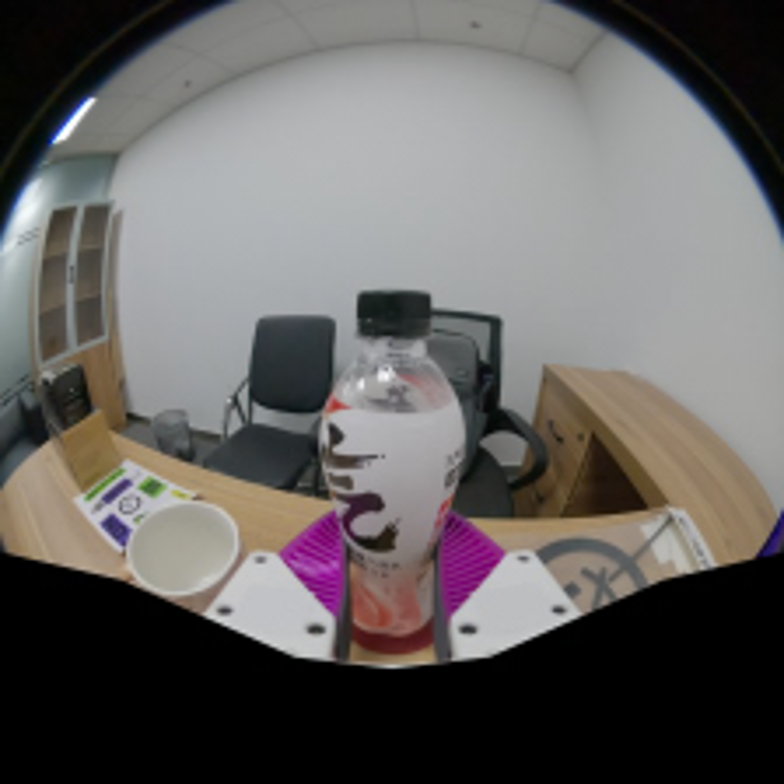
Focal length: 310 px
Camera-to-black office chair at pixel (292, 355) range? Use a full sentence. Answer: Along the camera's viewing axis, the black office chair at pixel (292, 355) is 1.185 m out.
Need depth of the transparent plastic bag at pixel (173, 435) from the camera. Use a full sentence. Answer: From the lens, the transparent plastic bag at pixel (173, 435) is about 1.458 m away.
